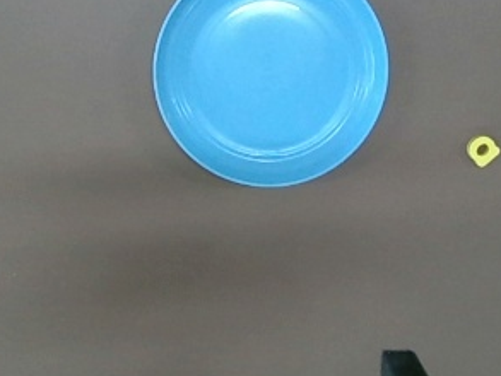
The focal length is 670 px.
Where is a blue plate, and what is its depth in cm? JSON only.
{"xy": [271, 48], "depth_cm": 57.0}
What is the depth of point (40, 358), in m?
0.62
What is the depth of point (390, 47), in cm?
58.1
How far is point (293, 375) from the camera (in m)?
0.63
